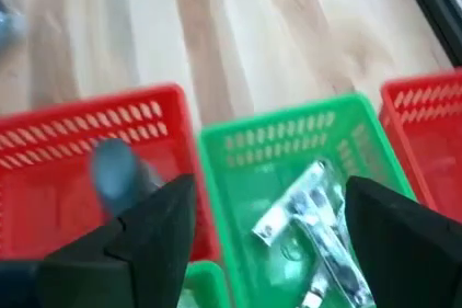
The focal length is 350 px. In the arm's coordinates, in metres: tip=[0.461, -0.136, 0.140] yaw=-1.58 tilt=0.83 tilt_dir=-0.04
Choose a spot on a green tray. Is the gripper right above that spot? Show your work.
Green tray: at (260, 150)
Going straight down, the gripper lands at: (244, 251)
Offset right in the image ~ 0.010 m
Offset up in the image ~ 0.064 m
Image right, in the arm's axes = (cos(yaw), sin(yaw)) = (cos(-1.58), sin(-1.58)) = (-0.009, -1.000)
Image up, in the arm's axes = (-sin(yaw), cos(yaw)) = (1.000, -0.009)
Move = offset right * image right + offset up * image up = 0.010 * (-0.009, -1.000) + 0.064 * (1.000, -0.009) = (0.064, -0.011) m
Target = tip + move = (0.461, -0.136) + (0.064, -0.011) = (0.525, -0.147) m
Length of the move = sqrt(0.064**2 + (-0.011)**2) = 0.065 m
Lined up (within 0.02 m)? 0.065 >= 0.02, so no
